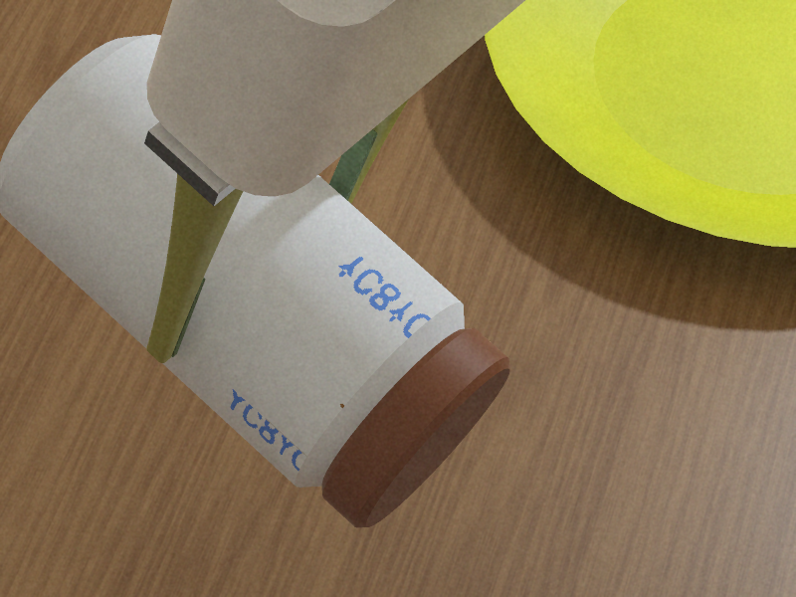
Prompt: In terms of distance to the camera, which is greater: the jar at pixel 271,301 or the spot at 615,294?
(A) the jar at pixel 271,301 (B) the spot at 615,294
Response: (B) the spot at 615,294

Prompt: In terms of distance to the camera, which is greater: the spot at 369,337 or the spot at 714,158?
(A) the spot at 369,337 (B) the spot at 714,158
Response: (B) the spot at 714,158

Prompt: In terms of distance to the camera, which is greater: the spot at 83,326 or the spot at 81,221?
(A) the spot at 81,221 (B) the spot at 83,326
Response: (B) the spot at 83,326

